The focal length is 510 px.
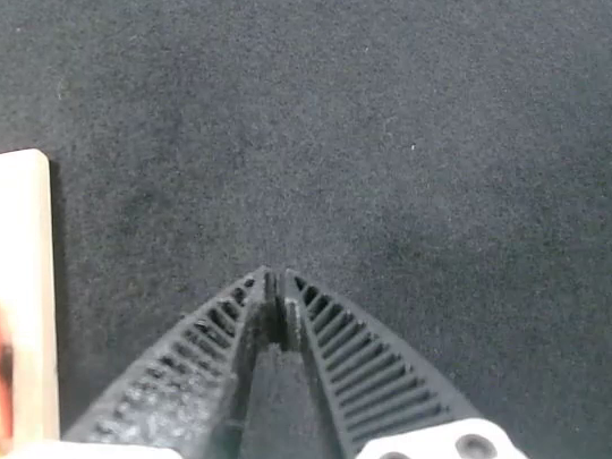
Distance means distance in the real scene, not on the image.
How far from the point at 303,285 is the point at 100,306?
0.090m

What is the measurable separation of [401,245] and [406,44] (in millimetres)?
84

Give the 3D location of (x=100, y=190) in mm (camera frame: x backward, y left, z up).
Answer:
(-196, 77, 15)

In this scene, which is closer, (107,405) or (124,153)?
(107,405)

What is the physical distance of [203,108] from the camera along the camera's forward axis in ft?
0.668

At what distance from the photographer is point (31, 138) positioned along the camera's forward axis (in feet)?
0.673

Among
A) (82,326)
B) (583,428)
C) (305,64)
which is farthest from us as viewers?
(305,64)

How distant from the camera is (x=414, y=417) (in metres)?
0.087

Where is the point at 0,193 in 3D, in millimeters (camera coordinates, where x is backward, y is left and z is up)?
(-194, 113, 14)

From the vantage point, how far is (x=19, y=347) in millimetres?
178

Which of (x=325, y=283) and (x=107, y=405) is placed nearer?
(x=107, y=405)

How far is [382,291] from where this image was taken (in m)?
0.176

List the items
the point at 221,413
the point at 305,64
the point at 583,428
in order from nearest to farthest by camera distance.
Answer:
the point at 221,413 → the point at 583,428 → the point at 305,64

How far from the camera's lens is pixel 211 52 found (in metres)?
0.211

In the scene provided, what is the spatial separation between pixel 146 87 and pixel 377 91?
93 mm

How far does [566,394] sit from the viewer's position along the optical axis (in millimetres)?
162

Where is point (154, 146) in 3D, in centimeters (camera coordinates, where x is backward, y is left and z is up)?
(-20.0, 5.8, 3.2)

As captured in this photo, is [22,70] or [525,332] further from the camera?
[22,70]

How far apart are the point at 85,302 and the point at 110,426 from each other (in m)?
0.107

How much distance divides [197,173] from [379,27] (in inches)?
3.73

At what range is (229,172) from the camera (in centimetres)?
19.4

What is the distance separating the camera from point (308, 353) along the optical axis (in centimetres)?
11.0
